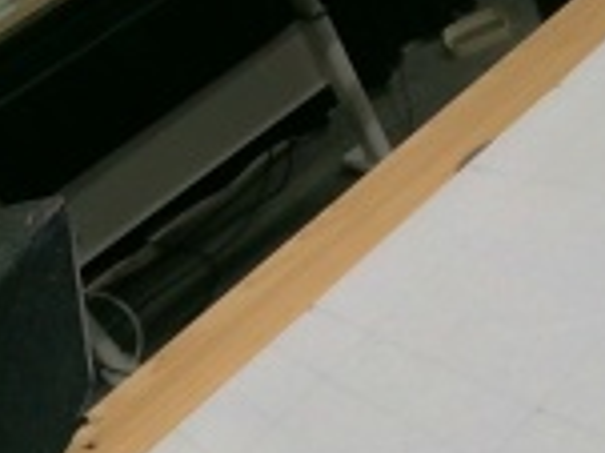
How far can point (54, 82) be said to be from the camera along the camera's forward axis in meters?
1.657

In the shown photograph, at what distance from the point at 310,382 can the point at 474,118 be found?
9.35 inches

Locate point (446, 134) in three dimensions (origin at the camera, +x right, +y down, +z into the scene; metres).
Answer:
(0.092, -0.058, 0.554)

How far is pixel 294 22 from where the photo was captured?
6.308 feet

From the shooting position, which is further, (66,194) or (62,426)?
(66,194)

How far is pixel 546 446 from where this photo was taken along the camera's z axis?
0.984 feet

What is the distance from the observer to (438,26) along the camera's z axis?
244.0 centimetres

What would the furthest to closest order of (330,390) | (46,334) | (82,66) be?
1. (82,66)
2. (330,390)
3. (46,334)

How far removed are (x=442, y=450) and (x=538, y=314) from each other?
0.077 m

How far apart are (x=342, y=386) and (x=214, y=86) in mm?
1518

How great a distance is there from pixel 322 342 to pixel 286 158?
190.8cm

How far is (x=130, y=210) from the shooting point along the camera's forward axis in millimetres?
1789

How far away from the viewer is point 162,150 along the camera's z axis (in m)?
1.802

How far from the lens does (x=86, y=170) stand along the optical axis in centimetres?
172.6

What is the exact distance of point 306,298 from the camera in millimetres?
471

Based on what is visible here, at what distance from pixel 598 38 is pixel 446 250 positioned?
230 mm

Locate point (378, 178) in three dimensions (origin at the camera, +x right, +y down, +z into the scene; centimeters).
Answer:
(4.9, -2.9, 55.1)

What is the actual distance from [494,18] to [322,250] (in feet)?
6.804

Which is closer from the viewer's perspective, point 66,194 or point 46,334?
point 46,334

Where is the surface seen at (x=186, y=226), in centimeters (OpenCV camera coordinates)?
(-28.9, 0.4, 222.9)

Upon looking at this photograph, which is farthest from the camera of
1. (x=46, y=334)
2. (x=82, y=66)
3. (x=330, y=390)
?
(x=82, y=66)

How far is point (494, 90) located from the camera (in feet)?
1.890
